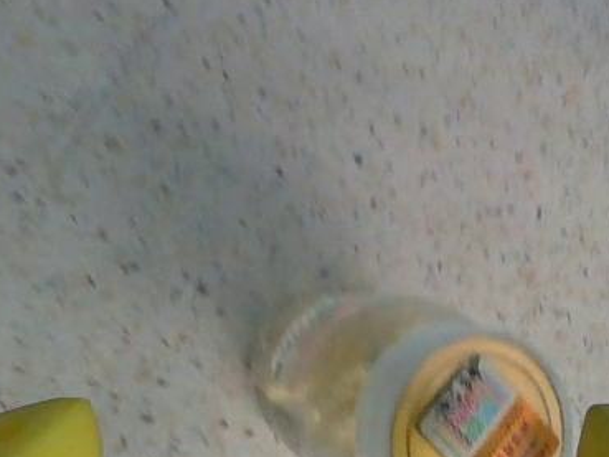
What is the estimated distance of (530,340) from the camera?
9.05 inches

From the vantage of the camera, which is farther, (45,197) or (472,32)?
(472,32)

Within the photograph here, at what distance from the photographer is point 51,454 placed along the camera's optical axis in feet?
0.270

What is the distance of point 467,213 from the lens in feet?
0.745

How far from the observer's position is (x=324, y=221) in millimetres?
212

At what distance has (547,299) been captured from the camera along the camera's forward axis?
0.765 feet

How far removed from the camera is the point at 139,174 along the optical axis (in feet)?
0.648

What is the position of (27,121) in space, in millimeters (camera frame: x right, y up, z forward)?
(-81, 32, 190)

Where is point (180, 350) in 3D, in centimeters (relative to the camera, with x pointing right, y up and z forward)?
(-3.7, -3.7, 19.7)

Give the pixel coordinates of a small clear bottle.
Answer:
(420,419)

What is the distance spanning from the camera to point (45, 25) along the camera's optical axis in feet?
0.635

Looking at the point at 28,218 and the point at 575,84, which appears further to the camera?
the point at 575,84

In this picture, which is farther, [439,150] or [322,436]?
[439,150]

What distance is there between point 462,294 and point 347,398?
0.336 ft

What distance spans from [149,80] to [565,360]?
0.574ft

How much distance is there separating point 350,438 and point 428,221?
0.108 meters

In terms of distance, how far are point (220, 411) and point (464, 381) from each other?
0.101 m

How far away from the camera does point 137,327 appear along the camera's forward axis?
19.4cm
